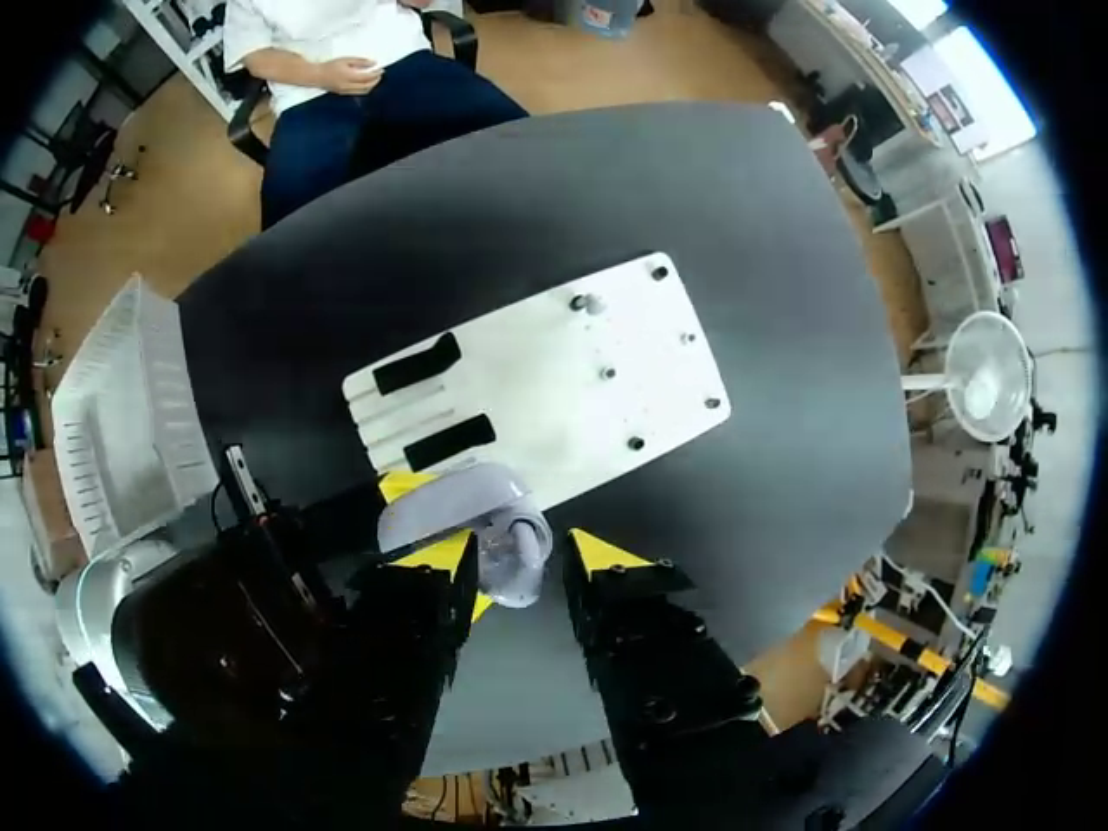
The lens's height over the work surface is 29 cm.
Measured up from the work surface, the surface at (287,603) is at 17 cm.
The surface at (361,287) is 0 cm above the work surface.
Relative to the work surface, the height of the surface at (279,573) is 17 cm.
